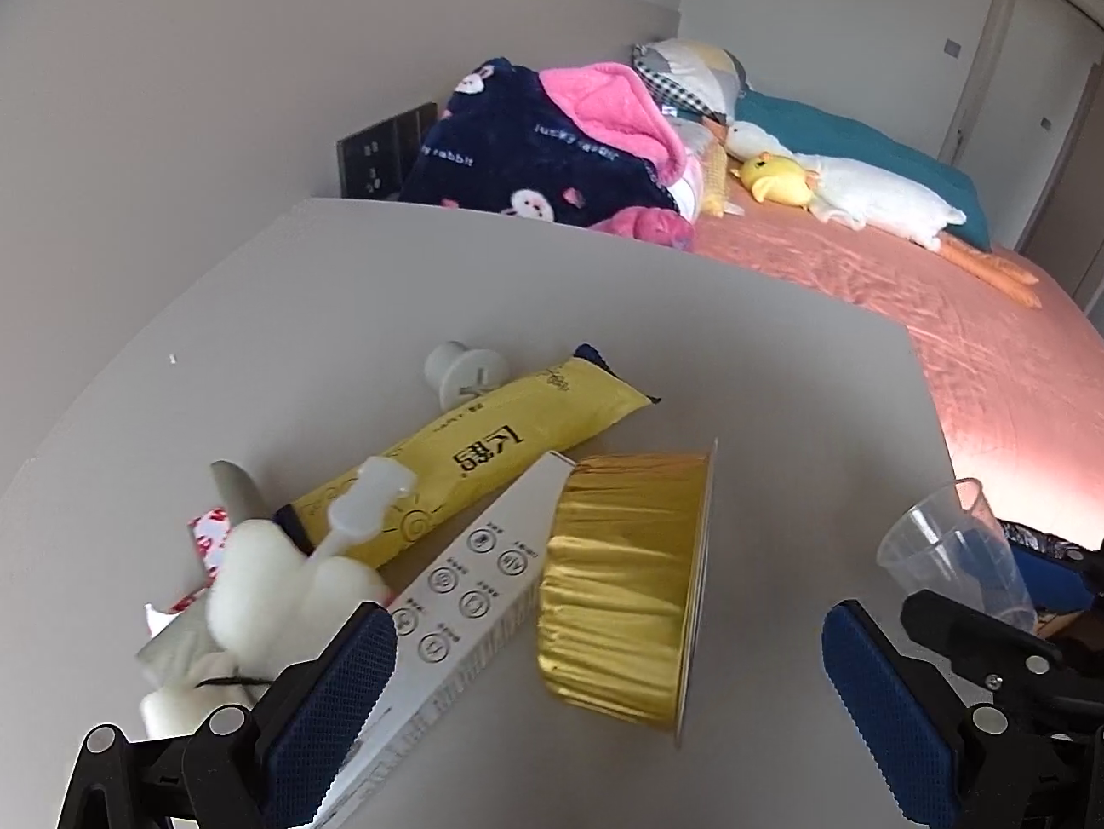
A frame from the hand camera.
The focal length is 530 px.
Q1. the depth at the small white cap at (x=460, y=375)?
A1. 19.5 centimeters

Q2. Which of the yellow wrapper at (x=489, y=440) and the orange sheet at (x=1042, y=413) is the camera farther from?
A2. the orange sheet

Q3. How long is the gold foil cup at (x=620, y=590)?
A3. 5.9 centimeters

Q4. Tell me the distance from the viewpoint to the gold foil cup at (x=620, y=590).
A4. 10.0 centimeters

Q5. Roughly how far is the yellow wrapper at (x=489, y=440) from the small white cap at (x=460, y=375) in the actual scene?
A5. 3.5 centimeters

